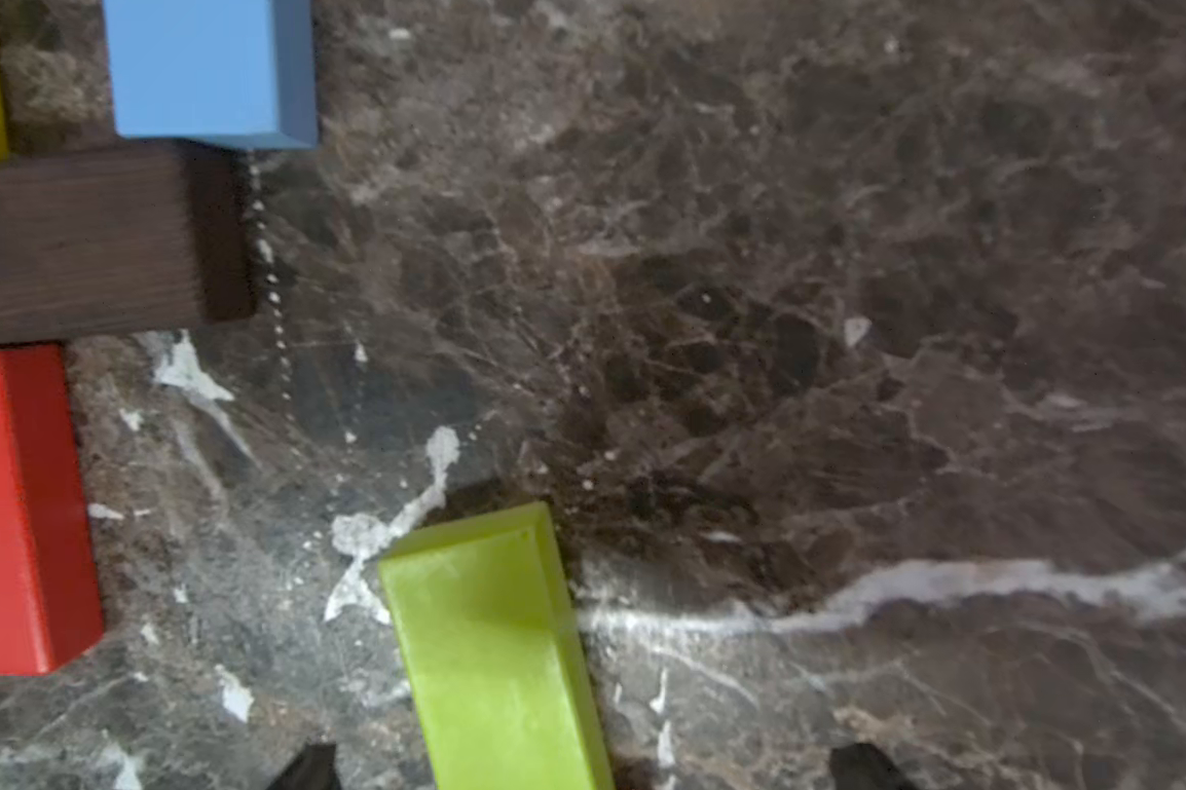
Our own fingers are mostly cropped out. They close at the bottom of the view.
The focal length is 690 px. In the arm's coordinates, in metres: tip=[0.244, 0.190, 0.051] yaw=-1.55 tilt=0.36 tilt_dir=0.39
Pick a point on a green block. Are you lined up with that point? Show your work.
Green block: pixel (495, 682)
Where the gripper would land: (616, 639)
Offset right in the image: about -0.020 m
Offset up in the image: about -0.002 m
Image right, in the arm's axes = (cos(yaw), sin(yaw)) = (cos(-1.55), sin(-1.55)) = (0.021, -1.000)
Image up, in the arm's axes = (-sin(yaw), cos(yaw)) = (1.000, 0.021)
Move = offset right * image right + offset up * image up = -0.020 * (0.021, -1.000) + (-0.002) * (1.000, 0.021) = (-0.002, 0.020) m
Target = tip + move = (0.244, 0.190) + (-0.002, 0.020) = (0.242, 0.210) m
Distance to move = sqrt((-0.002)^2 + 0.020^2) = 0.02010 m
Lined up (within 0.02 m)? 0.02010 >= 0.02, so no
